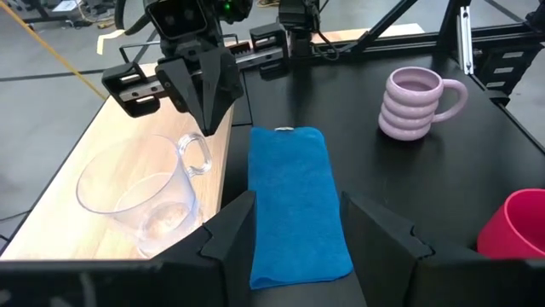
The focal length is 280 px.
Operator: How far apart are the fingertips and the lilac mug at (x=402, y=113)? [meters]
Robot: 0.410 m
Operator: Need to know: does aligning with the cup at (x=112, y=195) require a leftward move of the jaws? Return a boolean.
Robot: True
Operator: Estimate depth: the cup at (x=112, y=195). [meters]
Robot: 0.204 m
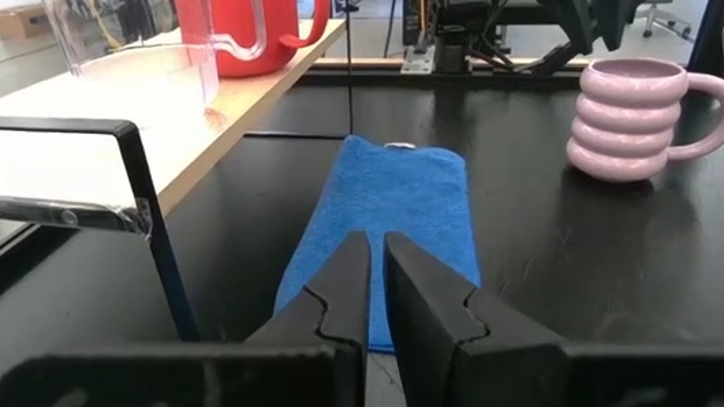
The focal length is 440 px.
Operator: How far apart are the fingertips and the ribbed lilac mug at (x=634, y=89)? [meters]
Robot: 0.390 m
Operator: Need to know: does aligning with the cup at (x=127, y=7) require a leftward move of the jaws? Return a boolean.
Robot: True
Operator: Estimate depth: the cup at (x=127, y=7). [meters]
Robot: 0.182 m
